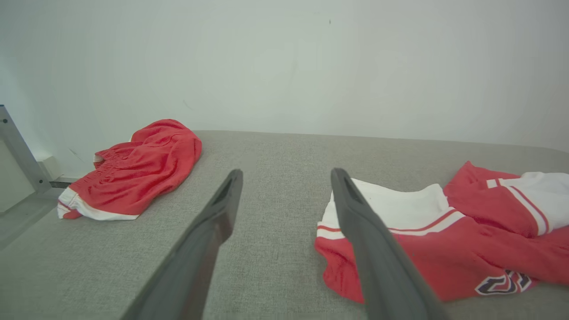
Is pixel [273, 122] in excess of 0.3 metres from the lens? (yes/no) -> Yes
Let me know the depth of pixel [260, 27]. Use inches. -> I'd say 21.9 inches.
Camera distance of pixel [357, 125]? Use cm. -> About 66.6 centimetres.
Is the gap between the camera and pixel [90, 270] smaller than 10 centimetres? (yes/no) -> No
